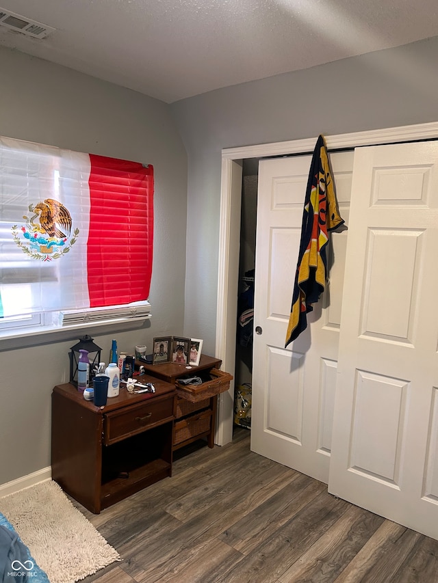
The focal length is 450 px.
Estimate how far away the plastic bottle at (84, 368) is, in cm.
257.8
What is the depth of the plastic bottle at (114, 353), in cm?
277.5
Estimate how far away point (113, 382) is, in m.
2.498
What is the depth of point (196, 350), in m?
3.033
